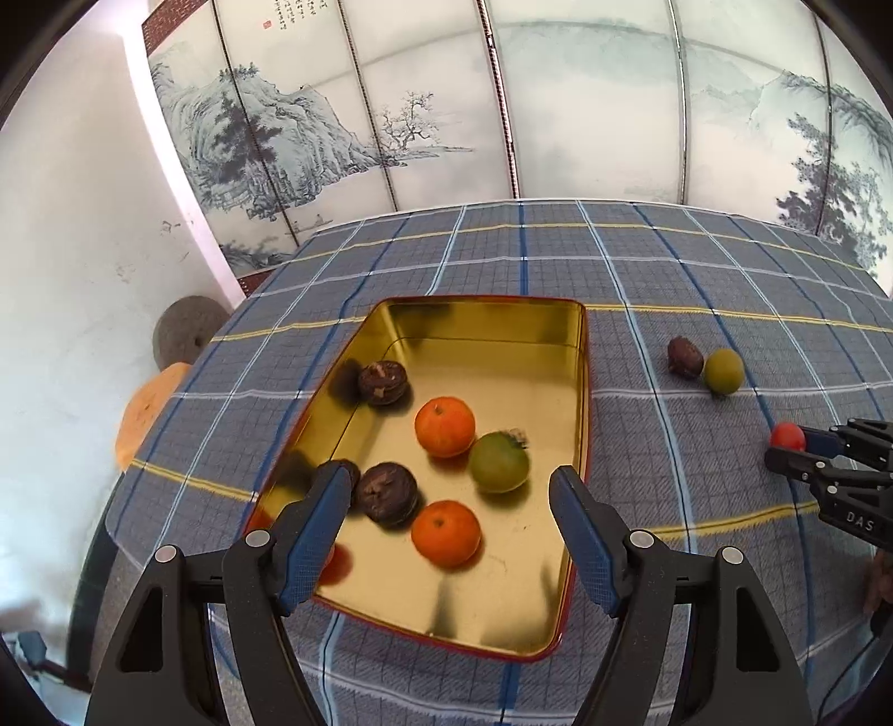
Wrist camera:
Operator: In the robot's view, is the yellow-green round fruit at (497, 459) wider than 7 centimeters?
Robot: no
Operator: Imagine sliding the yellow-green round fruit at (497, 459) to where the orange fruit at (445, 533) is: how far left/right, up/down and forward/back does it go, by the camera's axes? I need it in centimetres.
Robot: left: 2.9 centimeters, down: 3.4 centimeters, back: 2.3 centimeters
